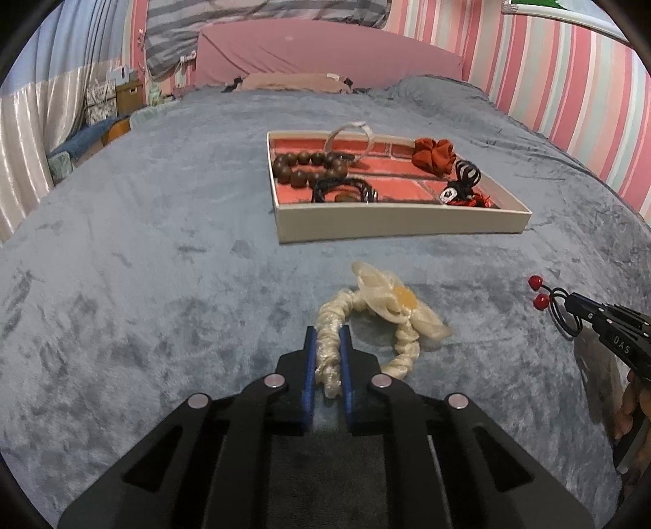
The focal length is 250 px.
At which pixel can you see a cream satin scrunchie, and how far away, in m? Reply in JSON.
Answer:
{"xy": [401, 357], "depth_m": 0.124}

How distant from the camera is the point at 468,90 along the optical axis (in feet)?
3.805

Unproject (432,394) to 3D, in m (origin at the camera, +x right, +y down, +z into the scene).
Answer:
(0.059, 0.071, 0.117)

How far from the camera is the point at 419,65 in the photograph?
1.306m

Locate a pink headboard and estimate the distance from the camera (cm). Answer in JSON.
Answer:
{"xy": [325, 52], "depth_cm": 123.4}

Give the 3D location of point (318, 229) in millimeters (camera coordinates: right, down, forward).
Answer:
(-7, -29, 198)

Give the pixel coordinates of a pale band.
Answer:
[349,130]

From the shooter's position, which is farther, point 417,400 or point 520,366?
point 520,366

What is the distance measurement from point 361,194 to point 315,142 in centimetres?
17.6

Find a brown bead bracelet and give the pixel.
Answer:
(310, 169)

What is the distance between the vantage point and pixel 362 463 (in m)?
0.092

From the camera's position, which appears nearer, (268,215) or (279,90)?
(268,215)

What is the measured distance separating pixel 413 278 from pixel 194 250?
176 mm

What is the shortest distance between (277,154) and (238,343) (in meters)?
0.309

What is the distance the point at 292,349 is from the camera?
0.136 m

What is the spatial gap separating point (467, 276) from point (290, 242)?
153 millimetres

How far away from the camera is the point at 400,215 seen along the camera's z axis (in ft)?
0.674

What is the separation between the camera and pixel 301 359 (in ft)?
0.301

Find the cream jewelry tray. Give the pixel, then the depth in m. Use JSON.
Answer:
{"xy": [398, 231], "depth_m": 0.218}

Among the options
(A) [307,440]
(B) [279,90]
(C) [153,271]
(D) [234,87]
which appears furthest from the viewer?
(D) [234,87]

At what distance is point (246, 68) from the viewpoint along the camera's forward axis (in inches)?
48.50

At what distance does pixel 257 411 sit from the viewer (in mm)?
61

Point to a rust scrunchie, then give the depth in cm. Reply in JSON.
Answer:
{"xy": [433, 156], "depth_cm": 34.5}
